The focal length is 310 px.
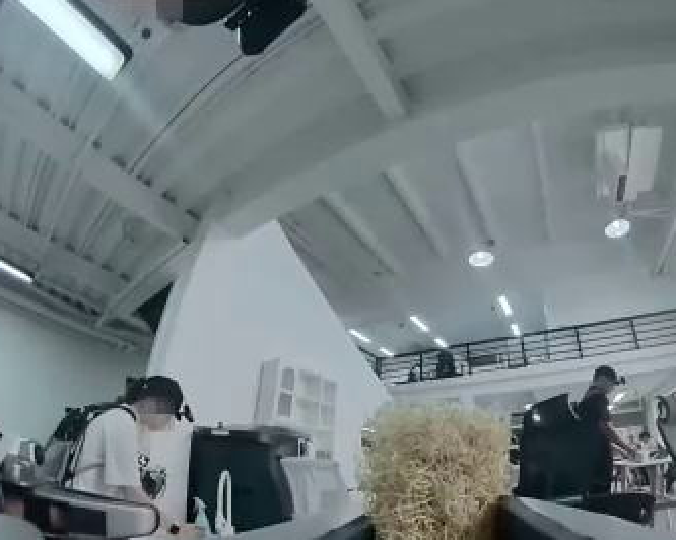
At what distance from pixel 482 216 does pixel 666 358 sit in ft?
14.141

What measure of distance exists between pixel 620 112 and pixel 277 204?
4.337 meters

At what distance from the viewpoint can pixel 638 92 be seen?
93.4 centimetres

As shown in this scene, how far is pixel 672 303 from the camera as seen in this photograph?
345.2 cm

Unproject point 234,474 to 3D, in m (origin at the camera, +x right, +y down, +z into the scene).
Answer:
(-0.636, 1.039, 1.499)

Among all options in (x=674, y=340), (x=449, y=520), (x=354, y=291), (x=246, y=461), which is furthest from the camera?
(x=354, y=291)

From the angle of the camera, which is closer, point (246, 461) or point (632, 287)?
point (246, 461)

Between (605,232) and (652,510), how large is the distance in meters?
5.627

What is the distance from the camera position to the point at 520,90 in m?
1.173

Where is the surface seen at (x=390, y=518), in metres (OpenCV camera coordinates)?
(0.011, 0.079, 0.078)

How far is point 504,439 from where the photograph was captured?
8.2 cm

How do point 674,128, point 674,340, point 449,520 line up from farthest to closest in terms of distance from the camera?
point 674,340 → point 674,128 → point 449,520

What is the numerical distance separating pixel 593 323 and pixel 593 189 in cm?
253.8

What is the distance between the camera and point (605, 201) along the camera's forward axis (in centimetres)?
397.1

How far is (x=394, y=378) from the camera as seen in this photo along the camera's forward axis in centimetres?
654.2

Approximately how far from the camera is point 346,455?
3580mm

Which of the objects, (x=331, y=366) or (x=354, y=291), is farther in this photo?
(x=354, y=291)

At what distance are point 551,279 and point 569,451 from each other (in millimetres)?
5357

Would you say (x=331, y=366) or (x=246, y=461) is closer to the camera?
(x=246, y=461)

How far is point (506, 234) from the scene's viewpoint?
17.343 feet

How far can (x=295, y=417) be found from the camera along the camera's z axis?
3.179 metres

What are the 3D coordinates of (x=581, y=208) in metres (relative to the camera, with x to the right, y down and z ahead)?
(4.014, -1.325, 4.264)

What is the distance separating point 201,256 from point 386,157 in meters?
1.391
